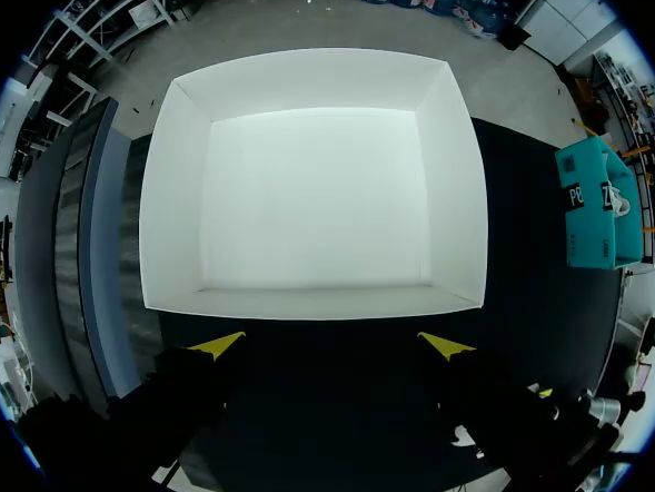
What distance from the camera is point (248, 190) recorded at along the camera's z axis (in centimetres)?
34.8

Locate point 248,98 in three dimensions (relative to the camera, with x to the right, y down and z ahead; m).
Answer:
(-0.126, -0.233, 0.305)

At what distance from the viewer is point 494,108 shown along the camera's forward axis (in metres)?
0.348

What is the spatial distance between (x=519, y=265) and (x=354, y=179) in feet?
1.178

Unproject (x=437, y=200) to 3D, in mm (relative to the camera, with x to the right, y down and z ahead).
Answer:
(160, -66, 312)

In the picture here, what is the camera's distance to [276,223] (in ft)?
1.138

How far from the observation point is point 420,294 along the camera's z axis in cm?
28.6

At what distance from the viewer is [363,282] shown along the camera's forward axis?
13.60 inches

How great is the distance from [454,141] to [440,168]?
5.2 cm

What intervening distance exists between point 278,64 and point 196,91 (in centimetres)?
13.3

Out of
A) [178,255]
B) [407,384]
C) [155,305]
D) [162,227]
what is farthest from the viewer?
[407,384]

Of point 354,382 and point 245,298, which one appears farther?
point 354,382

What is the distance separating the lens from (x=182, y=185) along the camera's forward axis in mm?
290

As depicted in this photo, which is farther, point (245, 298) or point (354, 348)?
point (354, 348)

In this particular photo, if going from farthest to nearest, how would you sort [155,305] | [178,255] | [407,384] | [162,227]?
[407,384], [178,255], [162,227], [155,305]

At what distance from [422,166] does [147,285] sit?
1.387ft

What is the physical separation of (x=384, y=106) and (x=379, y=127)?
0.043m

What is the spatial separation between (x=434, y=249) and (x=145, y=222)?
0.393 metres

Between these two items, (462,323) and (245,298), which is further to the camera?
(462,323)

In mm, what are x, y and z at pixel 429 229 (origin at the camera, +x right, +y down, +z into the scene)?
(160, -26, 344)

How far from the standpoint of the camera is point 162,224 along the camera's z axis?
9.74 inches

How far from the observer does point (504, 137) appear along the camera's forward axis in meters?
0.346

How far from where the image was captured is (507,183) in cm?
34.5
